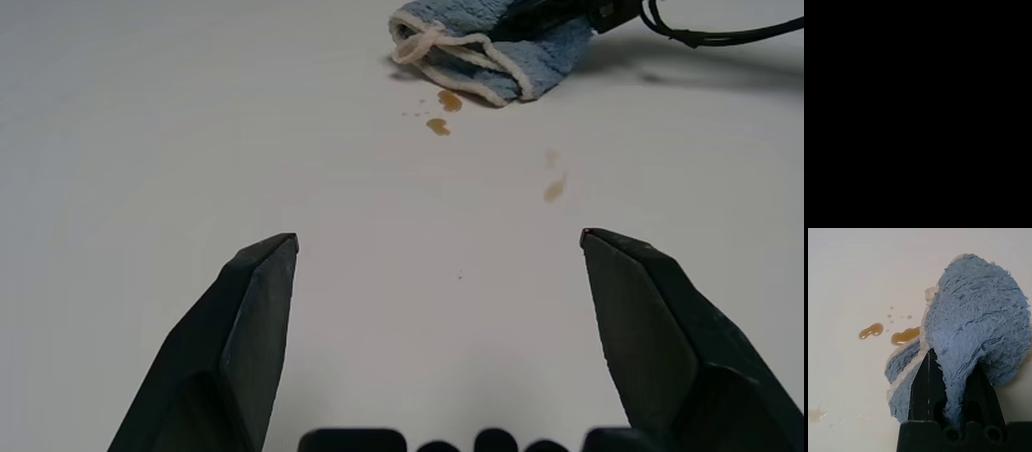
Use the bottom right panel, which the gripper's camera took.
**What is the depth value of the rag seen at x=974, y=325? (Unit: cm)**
8.8 centimeters.

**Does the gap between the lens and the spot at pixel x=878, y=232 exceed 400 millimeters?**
No.

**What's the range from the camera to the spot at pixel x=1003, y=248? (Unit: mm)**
179 millimeters.

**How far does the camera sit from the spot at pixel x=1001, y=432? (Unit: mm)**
60 millimeters.

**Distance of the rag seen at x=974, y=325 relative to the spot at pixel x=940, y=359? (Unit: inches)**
0.9 inches.

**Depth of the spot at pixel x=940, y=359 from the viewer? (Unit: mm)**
90 millimeters.

